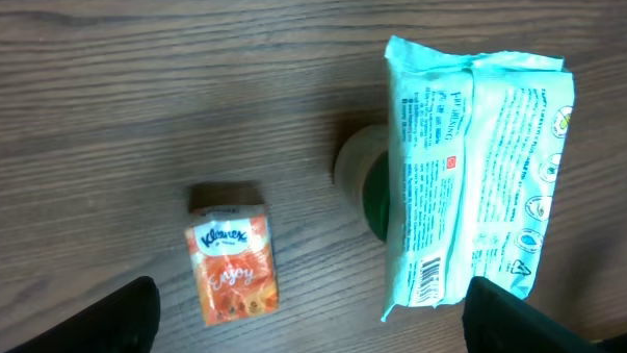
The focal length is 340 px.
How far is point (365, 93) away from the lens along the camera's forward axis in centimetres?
23.3

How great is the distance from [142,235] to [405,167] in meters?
0.181

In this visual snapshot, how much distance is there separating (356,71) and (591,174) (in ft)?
0.766

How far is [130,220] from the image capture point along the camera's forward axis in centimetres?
22.1

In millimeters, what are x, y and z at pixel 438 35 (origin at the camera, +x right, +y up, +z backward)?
(86, 97, -234)

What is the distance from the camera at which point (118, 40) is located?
7.58 inches

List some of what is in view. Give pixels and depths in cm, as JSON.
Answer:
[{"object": "barcode", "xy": [427, 281], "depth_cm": 14.9}, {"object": "orange pack", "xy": [233, 268], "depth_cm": 21.9}, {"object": "teal pack", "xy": [472, 181], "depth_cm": 13.9}]

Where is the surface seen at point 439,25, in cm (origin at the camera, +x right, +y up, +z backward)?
(8.6, 10.3, -23.2)

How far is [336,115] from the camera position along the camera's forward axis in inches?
9.15

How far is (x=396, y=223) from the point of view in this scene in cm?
14.6

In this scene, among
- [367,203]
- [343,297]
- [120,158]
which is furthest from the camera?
[343,297]

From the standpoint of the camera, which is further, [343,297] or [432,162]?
[343,297]

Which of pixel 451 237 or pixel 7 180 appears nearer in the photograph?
pixel 451 237

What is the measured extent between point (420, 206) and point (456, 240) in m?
0.024

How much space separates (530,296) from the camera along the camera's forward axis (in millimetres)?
318

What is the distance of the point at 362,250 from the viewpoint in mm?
265

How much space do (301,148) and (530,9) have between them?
0.635 ft

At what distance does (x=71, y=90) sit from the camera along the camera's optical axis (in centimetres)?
19.4
